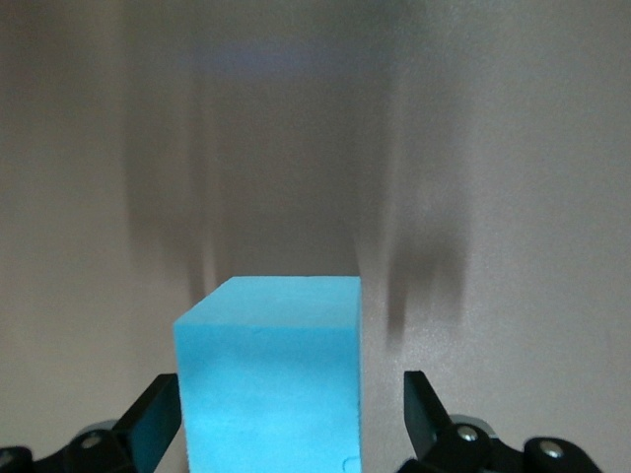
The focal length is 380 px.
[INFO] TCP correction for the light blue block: 5 mm to the left, then 30 mm up
